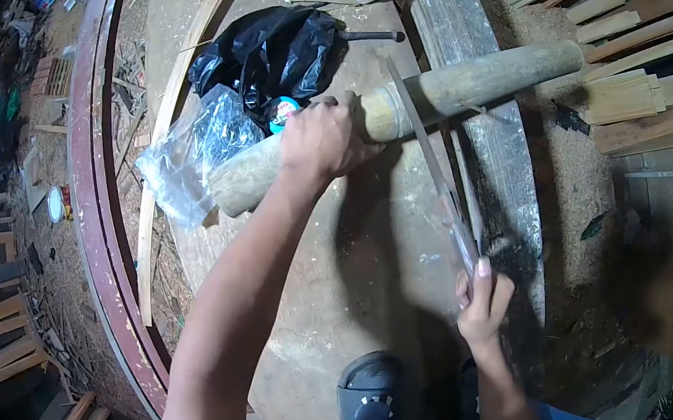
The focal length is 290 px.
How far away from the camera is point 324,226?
45.5 cm

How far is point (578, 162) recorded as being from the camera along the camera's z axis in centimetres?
93.3

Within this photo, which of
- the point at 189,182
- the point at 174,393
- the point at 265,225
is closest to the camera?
the point at 174,393

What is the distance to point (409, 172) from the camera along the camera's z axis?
450 mm

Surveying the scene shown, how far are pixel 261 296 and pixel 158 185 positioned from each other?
0.942 feet

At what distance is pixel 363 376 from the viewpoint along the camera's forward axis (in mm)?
449

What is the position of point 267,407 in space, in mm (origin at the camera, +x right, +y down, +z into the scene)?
(-150, 388, 470)

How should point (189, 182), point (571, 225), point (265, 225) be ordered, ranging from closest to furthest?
1. point (265, 225)
2. point (189, 182)
3. point (571, 225)

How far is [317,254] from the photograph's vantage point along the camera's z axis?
1.507 feet

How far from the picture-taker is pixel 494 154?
17.67 inches

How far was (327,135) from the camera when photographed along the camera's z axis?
33.2 cm

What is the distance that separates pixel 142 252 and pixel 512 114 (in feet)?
2.370

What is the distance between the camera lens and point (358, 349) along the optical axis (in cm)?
47.2

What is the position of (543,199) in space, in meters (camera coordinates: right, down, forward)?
(0.836, -0.048, 0.972)

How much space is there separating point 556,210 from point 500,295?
101.3cm

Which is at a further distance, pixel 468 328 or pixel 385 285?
pixel 385 285

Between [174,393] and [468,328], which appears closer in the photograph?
[174,393]

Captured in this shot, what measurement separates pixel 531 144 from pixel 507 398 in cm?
103.6

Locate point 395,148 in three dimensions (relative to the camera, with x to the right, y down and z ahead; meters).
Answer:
(0.091, -0.098, 0.445)

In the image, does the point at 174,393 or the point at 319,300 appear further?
the point at 319,300

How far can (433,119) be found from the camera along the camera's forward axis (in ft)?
1.349

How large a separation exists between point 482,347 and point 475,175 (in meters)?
0.287

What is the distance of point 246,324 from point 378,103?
307 mm
